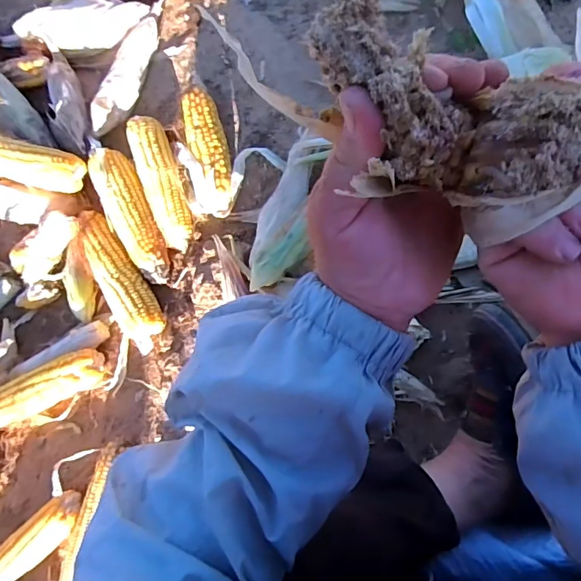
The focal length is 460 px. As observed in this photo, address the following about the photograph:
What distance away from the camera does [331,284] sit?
0.225 meters

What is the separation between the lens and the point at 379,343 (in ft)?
0.728

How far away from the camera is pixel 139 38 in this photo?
25.83 inches

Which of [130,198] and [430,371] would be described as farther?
[130,198]

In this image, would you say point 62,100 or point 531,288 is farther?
point 62,100

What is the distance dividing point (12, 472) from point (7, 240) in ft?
1.011

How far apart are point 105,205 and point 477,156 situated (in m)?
0.523

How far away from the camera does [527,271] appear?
190mm

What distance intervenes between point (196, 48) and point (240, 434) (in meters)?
0.605

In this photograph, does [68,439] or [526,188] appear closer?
[526,188]

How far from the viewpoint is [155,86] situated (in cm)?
66.7

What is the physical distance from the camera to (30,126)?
66.0cm

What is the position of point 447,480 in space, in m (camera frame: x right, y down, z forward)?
(0.154, 0.186, 0.423)

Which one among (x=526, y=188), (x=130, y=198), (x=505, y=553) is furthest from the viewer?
(x=130, y=198)

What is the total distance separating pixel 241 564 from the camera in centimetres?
21.3

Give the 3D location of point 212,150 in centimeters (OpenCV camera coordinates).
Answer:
(-9.3, -17.3, 58.5)

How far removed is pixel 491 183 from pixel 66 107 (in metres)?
0.626

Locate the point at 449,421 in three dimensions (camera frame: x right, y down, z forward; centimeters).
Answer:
(18.2, 15.0, 49.7)

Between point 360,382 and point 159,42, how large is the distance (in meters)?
0.639

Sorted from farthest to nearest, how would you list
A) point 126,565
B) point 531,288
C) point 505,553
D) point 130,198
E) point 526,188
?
point 130,198
point 505,553
point 126,565
point 531,288
point 526,188

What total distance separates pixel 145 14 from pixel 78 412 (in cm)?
54.1

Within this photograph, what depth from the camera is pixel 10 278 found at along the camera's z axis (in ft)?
2.122

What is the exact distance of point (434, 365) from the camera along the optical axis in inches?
20.16
